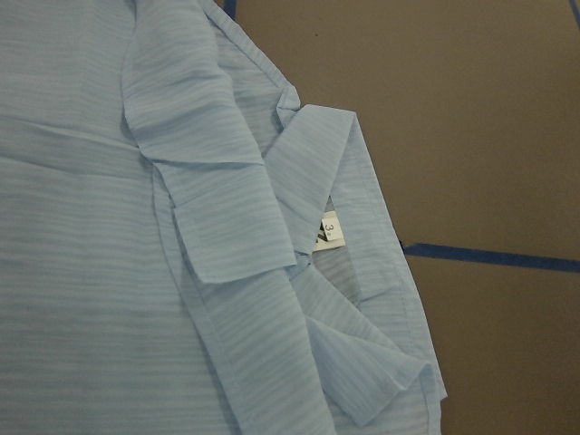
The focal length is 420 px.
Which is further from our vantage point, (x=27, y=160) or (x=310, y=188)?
(x=310, y=188)

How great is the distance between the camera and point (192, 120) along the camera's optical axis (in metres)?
0.278

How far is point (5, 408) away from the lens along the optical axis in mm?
186

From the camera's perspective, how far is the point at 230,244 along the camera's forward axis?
24.6cm

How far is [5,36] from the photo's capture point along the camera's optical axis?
0.270 meters

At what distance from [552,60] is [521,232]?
0.230 m

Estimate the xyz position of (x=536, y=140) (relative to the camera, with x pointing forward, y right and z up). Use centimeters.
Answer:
(37.4, 21.9, 6.7)

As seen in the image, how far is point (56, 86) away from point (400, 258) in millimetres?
246

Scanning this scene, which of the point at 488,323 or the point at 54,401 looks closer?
the point at 54,401

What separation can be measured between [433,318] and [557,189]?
181 mm

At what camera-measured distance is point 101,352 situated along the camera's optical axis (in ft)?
0.676

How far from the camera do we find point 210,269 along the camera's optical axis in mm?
236

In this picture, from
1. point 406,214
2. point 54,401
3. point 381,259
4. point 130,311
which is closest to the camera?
point 54,401

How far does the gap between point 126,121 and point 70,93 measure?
0.038 metres

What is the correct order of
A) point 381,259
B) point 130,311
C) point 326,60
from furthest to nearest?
point 326,60 > point 381,259 > point 130,311

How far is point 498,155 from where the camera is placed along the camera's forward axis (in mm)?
352

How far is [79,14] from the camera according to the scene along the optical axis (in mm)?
292

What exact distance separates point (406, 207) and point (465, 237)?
4.9 cm

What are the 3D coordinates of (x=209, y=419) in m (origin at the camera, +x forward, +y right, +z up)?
(0.207, -0.040, -0.101)

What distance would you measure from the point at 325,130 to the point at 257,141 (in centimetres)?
5.3

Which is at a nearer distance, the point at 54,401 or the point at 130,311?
the point at 54,401

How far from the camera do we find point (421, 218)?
11.89 inches

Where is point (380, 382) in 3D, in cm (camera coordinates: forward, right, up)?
(23.8, 5.1, -9.5)
